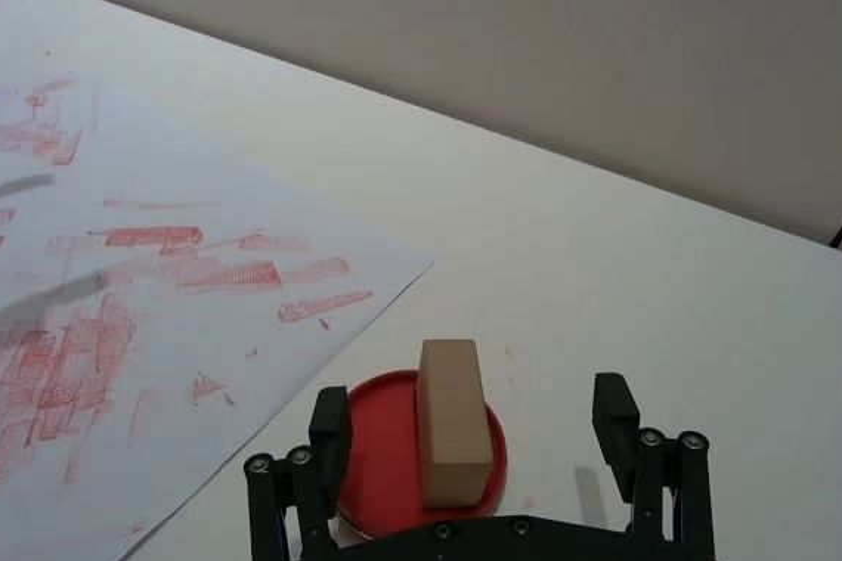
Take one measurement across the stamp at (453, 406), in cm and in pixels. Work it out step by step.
Physical span ≈ 5.4 cm
Edge pixels: (451, 340), (458, 507)
Span in the image = √((458 - 451)² + (507 - 340)²) = 167 px
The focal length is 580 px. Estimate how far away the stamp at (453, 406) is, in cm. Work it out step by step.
Distance = focal length × physical span / span in the image = 580 × 5.4 / 167 = 18.8 cm
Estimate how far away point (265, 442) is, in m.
0.211
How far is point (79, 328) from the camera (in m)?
0.236
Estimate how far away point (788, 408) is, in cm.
26.1
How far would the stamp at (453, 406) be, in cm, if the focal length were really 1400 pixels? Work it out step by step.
Distance = focal length × physical span / span in the image = 1400 × 5.4 / 167 = 45.3 cm
